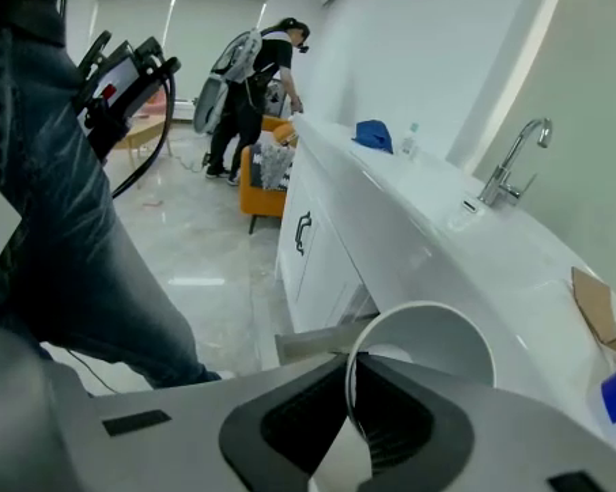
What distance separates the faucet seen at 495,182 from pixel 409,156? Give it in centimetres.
36.5
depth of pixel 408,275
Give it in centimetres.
15.0
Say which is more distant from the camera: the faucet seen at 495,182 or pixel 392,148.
pixel 392,148
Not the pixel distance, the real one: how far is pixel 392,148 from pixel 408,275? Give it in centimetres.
66.0
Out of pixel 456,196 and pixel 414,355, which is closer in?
pixel 414,355
